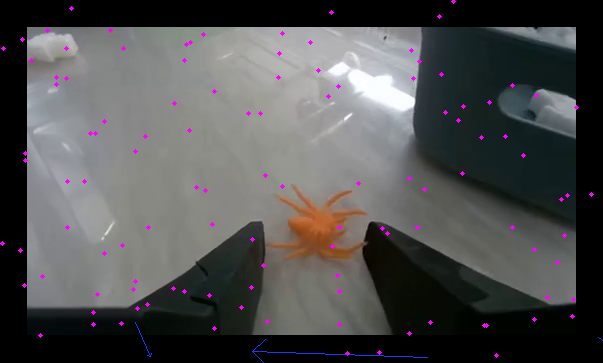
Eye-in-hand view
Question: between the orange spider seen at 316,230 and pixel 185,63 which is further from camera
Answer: pixel 185,63

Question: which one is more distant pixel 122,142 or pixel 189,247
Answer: pixel 122,142

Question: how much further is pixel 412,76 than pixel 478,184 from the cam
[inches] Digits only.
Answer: 2.0

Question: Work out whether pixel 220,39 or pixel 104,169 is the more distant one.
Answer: pixel 220,39

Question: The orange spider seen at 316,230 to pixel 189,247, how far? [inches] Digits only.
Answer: 1.8

